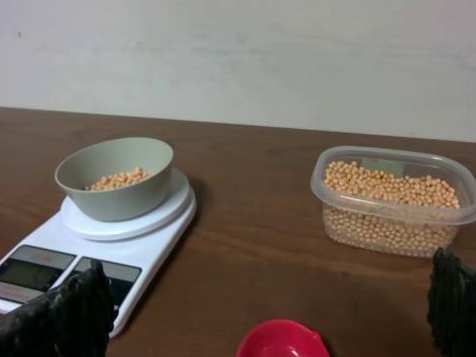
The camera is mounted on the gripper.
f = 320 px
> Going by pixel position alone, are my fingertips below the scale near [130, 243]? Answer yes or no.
Yes.
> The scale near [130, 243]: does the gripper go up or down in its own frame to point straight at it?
Go down.
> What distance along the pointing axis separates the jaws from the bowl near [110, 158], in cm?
Approx. 29.2 cm.
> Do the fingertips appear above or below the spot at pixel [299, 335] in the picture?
In the picture, the fingertips are above the spot at pixel [299, 335].
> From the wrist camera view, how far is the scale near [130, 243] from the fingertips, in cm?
It measures 26.8 cm.
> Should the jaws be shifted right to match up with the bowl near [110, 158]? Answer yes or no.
no
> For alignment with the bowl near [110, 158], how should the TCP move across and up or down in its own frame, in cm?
Move the gripper 18.8 cm left and 7.0 cm down.
